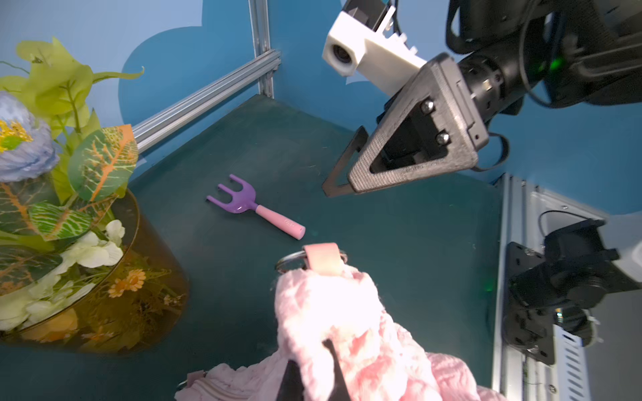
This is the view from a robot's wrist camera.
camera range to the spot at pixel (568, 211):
0.499 meters
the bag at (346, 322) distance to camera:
0.095 meters
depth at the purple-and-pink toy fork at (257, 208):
0.422 meters
